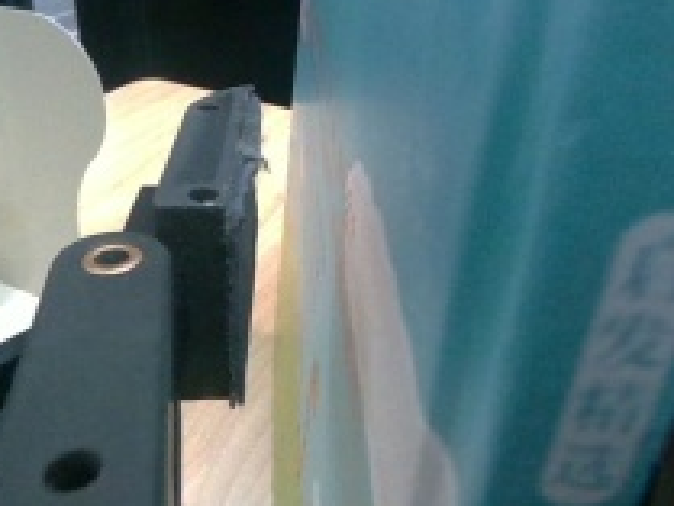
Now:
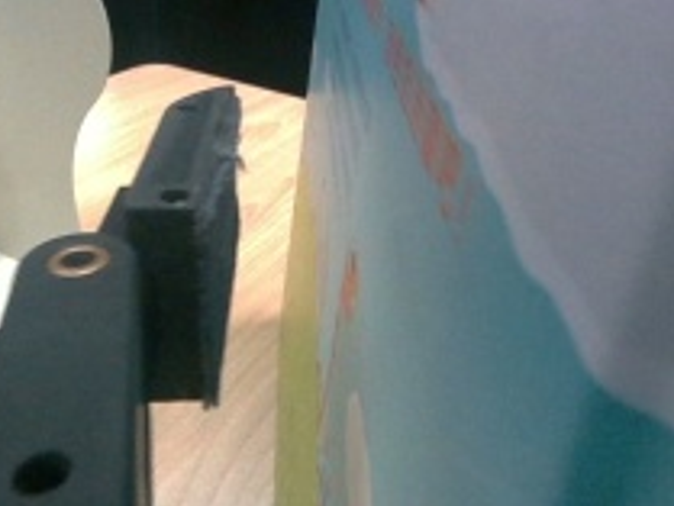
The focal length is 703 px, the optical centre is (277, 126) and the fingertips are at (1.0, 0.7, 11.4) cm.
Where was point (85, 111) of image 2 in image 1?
[85, 157]
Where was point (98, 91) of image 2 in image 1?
[97, 134]
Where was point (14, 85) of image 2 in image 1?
[18, 135]
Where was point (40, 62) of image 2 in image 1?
[39, 111]
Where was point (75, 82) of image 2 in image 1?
[74, 131]
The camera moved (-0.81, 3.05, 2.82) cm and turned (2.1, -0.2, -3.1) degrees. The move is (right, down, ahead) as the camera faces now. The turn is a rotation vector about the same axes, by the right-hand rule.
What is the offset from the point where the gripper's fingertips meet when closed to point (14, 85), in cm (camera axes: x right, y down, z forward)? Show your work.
Same point in image 1: (18, 135)
Lens distortion: small
Without the rotation = (18, 135) rotated by (-2.1, 0.2, 3.1) degrees = (20, 147)
Parallax in y = 147 - 85 = 62 px
Pixels from centre = 147 - 126 = 21 px
Depth = (focal length × move down - pixels from centre × move ahead) / parallax = (703 × 3.05 - 21 × 2.82) / 62 = (2144.15 - 59.22) / 62 = 2084.93 / 62 = 33.6 cm
Right of the camera = (x - centre x) × depth / focal length = (14 - 277) × 33.6 / 703 = -12.6 cm
Down from the camera = (y - centre y) × depth / focal length = (85 - 126) × 33.6 / 703 = -2.0 cm
Offset = (right, down, depth) - fingertips = (-12.6, -2.0, 33.6) - (1.0, 0.7, 11.4) = (-13.6, -2.7, 22.2) cm
If I closed now, would that point be between the fingertips? no
